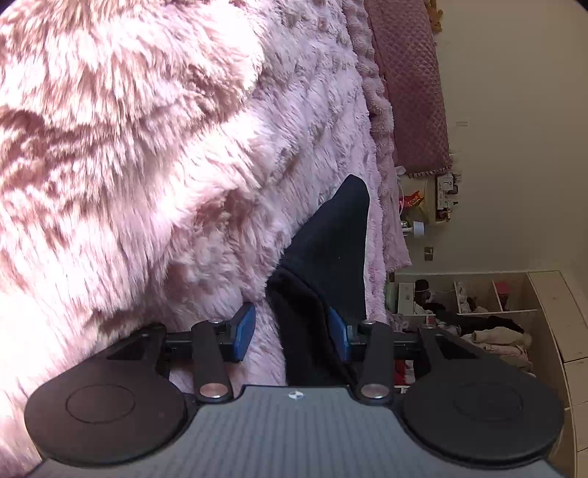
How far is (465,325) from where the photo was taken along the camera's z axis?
2052 millimetres

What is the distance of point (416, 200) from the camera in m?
1.838

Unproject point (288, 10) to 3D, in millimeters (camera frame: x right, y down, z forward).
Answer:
(-7, -221, 190)

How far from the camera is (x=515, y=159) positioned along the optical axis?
171.3cm

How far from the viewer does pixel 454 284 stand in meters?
2.466

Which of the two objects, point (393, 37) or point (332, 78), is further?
point (393, 37)

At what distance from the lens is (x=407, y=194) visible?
1936 millimetres

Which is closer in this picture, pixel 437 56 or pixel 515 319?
pixel 437 56

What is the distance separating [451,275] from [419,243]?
521 millimetres

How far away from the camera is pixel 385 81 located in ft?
5.069

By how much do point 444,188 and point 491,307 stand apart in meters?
1.385

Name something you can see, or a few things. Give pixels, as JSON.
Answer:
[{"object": "fluffy pink blanket", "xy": [147, 147]}, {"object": "dark navy pants", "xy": [330, 250]}]

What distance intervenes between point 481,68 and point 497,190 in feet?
3.518

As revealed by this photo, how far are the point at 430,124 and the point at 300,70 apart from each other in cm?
187.6

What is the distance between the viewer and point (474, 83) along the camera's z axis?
155.2 cm

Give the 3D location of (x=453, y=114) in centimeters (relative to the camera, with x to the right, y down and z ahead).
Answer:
(126.3, -104.8, 176.2)

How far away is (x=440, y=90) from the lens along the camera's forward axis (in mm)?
1544

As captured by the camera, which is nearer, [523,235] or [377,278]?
[377,278]
